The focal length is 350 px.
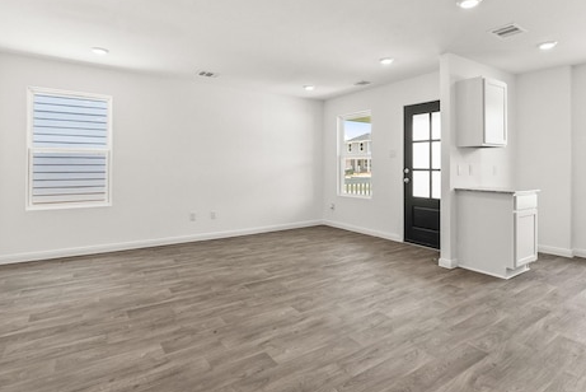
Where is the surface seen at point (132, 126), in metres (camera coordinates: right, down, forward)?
(-2.34, -1.04, 5.20)

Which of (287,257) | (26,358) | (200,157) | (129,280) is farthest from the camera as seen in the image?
(200,157)

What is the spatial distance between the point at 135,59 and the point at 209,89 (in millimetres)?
1439

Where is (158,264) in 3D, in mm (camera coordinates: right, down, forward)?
(-1651, 822, 4476)

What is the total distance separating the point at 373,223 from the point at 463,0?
158 inches

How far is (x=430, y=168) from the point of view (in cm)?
510

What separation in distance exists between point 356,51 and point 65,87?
3.86 metres

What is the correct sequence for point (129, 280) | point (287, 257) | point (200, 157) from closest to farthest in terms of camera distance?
point (129, 280) → point (287, 257) → point (200, 157)

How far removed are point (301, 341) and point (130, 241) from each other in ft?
12.2

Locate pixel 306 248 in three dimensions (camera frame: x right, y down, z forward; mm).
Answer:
(221, 758, 5172)

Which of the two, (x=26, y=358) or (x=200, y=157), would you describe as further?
(x=200, y=157)

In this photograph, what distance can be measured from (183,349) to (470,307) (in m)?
2.32

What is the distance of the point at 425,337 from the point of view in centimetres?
249

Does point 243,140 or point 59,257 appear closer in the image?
point 59,257

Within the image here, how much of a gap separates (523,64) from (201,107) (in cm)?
479

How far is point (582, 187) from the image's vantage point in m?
4.40

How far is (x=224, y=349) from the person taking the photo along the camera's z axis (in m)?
2.41

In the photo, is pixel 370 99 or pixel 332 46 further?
pixel 370 99

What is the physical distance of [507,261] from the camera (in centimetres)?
369

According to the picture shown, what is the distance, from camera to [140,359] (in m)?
2.32

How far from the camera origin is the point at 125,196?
17.1 ft

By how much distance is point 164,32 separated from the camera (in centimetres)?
356

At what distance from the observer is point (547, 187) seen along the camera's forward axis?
4.69 m
